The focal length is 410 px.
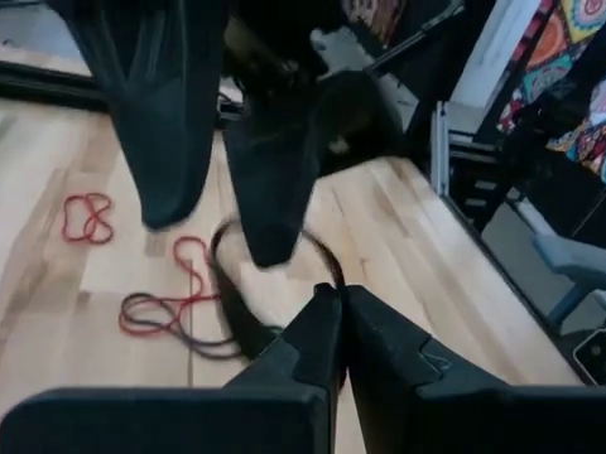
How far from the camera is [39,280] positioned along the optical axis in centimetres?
31.7

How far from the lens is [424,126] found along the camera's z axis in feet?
2.190

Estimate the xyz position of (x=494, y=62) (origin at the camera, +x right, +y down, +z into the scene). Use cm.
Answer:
(148.6, -128.1, 316.0)

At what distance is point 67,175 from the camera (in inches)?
16.76

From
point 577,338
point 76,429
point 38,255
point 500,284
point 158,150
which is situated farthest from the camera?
point 500,284

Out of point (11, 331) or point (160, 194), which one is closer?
point (160, 194)

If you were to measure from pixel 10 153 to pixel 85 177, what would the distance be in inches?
3.27

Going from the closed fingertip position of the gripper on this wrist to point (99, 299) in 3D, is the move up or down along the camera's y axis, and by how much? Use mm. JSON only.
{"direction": "down", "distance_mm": 36}

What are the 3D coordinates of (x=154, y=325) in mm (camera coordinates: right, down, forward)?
(-113, 76, 312)

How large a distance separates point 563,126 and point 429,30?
32.8 cm

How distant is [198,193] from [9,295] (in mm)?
288

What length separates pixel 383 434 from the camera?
71mm

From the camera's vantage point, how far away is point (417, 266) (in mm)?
462

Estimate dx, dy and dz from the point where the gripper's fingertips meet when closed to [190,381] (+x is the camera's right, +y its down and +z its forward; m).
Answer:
(-0.090, 0.088, 0.175)

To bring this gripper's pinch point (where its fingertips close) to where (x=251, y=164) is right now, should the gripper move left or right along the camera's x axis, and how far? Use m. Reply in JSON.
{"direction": "left", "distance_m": 0.029}

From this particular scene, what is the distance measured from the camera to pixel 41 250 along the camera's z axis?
340 mm

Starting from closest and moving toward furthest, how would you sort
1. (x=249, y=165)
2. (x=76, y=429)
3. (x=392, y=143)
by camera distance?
(x=76, y=429), (x=249, y=165), (x=392, y=143)

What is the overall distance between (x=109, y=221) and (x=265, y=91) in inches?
11.33

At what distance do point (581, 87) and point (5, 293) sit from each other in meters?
0.880

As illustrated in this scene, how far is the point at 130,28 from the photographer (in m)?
0.111

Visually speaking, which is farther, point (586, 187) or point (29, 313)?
point (586, 187)

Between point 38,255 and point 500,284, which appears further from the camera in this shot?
point 500,284

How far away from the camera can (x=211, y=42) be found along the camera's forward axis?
101 mm

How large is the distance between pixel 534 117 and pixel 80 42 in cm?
78.5

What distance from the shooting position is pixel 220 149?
0.552m

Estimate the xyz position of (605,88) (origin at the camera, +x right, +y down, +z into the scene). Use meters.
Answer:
(1.654, -0.757, 2.212)

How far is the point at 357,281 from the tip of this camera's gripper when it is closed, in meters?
0.311
